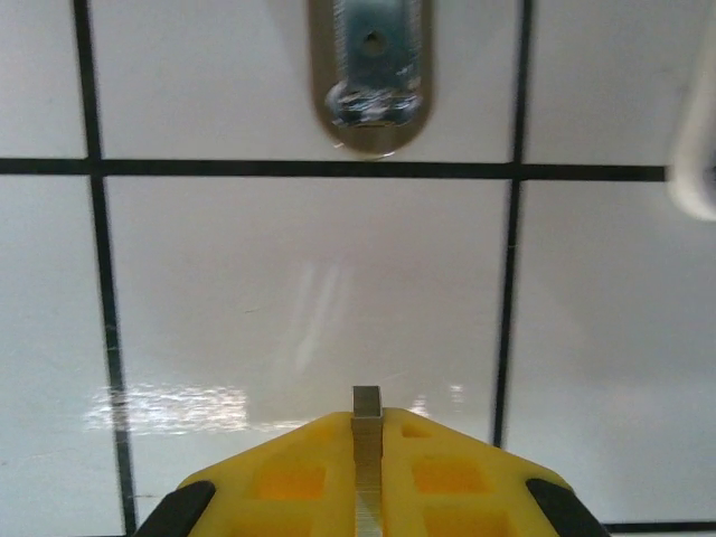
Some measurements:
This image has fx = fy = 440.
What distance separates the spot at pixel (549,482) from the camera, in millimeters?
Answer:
62 mm
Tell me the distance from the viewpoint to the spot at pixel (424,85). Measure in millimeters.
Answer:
94 mm
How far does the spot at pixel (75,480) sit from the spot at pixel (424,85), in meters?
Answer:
0.13 m
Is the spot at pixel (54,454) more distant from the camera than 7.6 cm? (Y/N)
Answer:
Y
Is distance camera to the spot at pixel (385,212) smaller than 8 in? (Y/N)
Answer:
Y
